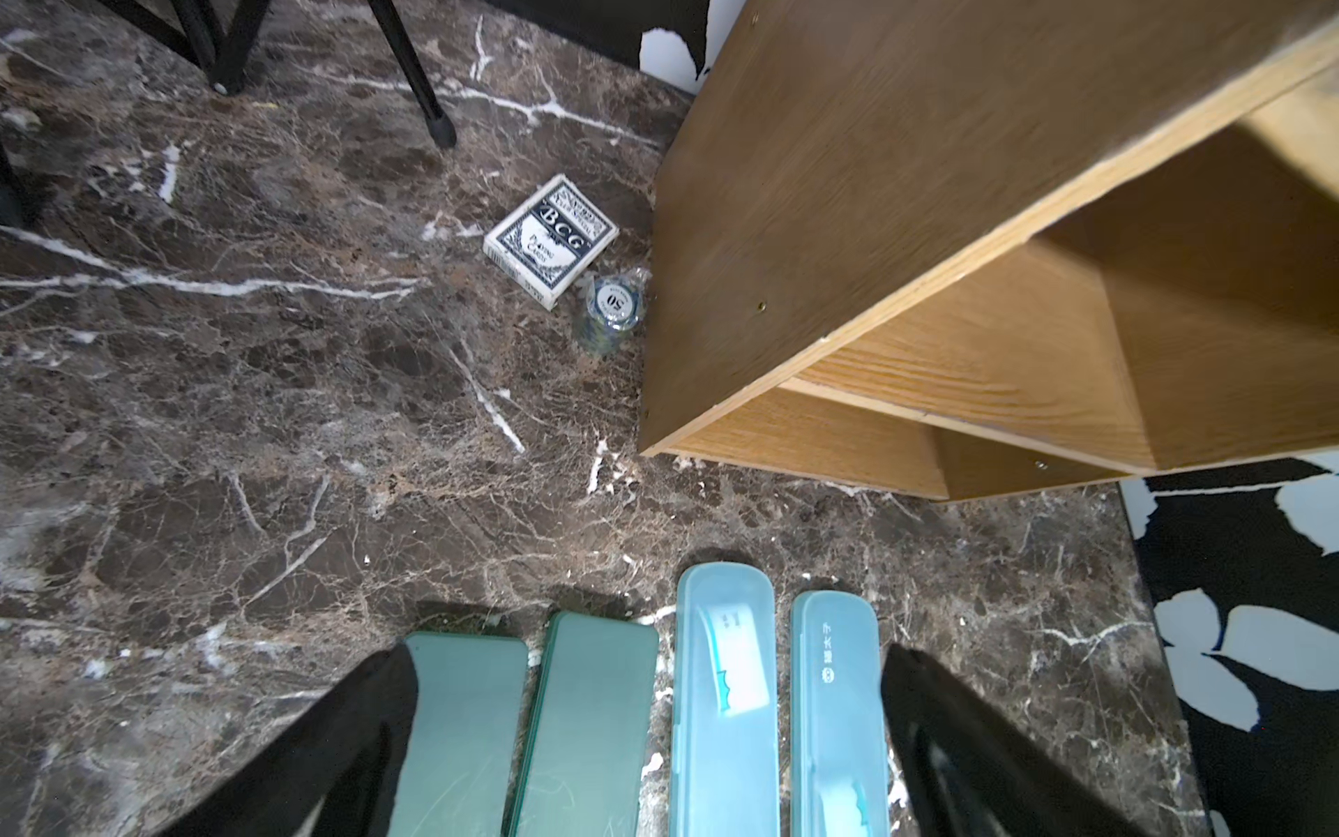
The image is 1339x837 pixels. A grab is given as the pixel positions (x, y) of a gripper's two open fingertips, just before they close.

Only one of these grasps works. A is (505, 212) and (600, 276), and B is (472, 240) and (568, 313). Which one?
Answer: A

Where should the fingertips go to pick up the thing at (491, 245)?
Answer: [[510, 207], [593, 284]]

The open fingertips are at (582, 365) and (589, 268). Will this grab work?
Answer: Yes

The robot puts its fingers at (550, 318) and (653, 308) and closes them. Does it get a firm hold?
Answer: No

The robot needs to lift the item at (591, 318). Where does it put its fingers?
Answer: [[597, 361], [611, 271]]

